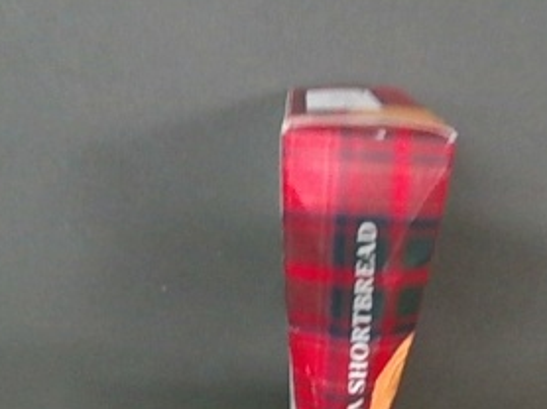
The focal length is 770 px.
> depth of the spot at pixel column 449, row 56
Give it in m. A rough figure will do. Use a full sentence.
Relative to the camera, the spot at pixel column 449, row 56 sits at a depth of 0.27 meters.
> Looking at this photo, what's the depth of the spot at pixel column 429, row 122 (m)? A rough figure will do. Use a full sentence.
The spot at pixel column 429, row 122 has a depth from the camera of 0.18 meters.
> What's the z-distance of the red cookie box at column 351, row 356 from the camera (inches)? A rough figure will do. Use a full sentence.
Looking through the camera, the red cookie box at column 351, row 356 is about 7 inches away.
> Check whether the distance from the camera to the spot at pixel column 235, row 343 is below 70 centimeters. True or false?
true
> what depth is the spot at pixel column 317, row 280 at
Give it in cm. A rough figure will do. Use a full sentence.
In camera coordinates, the spot at pixel column 317, row 280 has a depth of 18 centimeters.
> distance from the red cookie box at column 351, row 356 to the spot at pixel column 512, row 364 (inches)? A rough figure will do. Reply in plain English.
Straight-line distance, the red cookie box at column 351, row 356 to the spot at pixel column 512, row 364: 6 inches.
